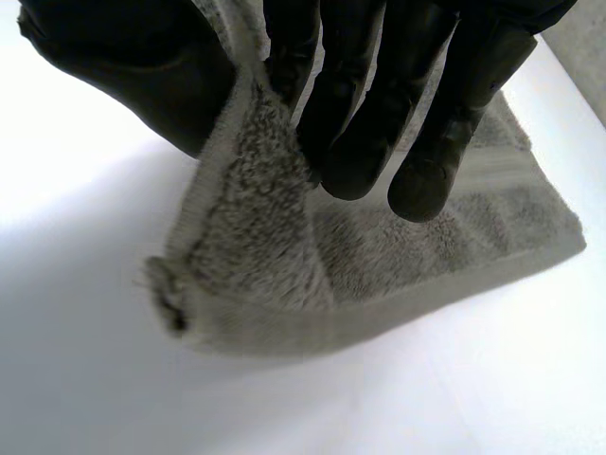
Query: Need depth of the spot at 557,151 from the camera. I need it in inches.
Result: About 18.4 in.
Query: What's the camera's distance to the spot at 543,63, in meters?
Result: About 0.538 m.
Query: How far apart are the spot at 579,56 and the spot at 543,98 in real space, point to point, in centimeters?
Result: About 12.0 cm.
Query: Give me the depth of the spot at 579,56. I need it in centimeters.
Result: About 54.4 cm.
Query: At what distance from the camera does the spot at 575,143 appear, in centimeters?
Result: About 49.1 cm.
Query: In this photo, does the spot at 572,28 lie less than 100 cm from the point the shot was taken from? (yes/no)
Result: Yes.
